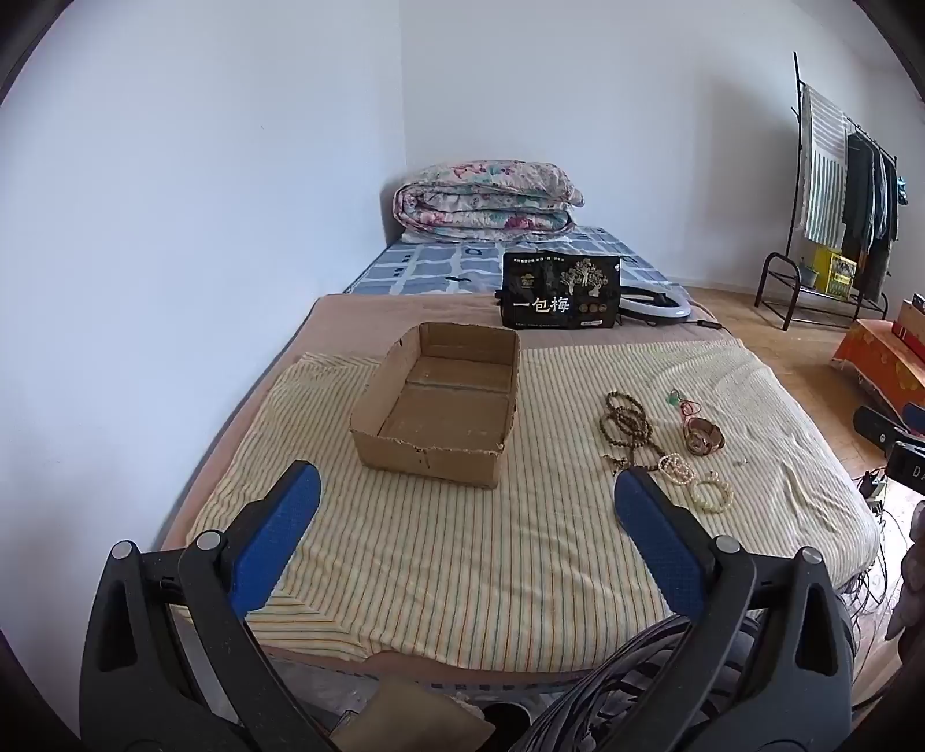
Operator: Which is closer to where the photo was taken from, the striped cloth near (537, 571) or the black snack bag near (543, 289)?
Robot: The striped cloth
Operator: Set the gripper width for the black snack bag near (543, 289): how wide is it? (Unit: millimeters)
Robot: 145 mm
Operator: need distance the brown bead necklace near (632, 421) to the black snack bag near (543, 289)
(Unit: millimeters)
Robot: 316 mm
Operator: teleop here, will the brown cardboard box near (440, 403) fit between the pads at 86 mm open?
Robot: Nope
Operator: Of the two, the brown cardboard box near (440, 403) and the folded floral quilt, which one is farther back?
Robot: The folded floral quilt
